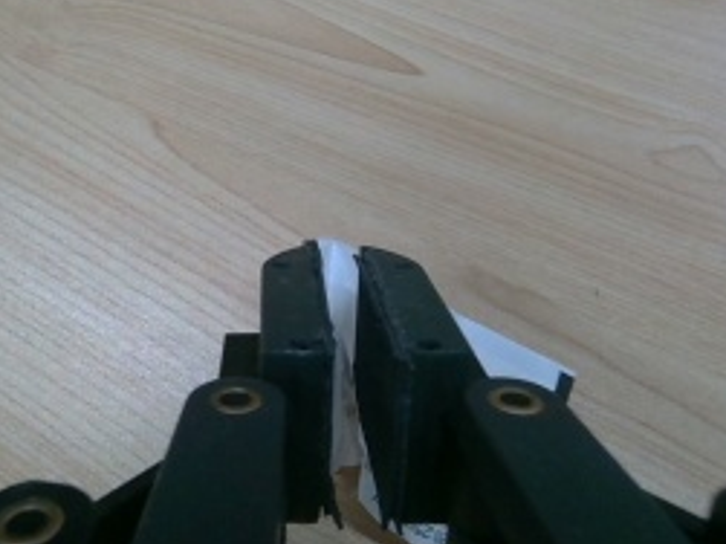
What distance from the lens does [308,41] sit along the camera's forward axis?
18.0 centimetres

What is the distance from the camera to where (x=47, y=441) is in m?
0.125

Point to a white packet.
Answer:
[501, 348]

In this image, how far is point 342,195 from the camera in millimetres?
158

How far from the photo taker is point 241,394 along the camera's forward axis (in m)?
0.071

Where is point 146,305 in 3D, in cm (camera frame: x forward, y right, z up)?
(14.0, -5.0, -0.8)

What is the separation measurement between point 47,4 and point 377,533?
17.5cm

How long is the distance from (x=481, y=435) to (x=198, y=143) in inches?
4.75

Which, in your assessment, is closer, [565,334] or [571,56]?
[565,334]

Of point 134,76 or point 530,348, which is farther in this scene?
point 134,76

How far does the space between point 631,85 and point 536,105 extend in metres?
0.028

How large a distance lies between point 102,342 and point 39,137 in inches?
2.50

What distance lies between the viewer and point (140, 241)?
0.147 meters

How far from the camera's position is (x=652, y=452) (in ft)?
0.448

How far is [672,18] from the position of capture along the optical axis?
0.637 ft

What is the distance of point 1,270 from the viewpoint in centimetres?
14.1

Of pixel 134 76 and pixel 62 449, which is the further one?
pixel 134 76

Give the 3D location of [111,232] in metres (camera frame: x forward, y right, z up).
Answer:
(0.148, -0.062, 0.010)
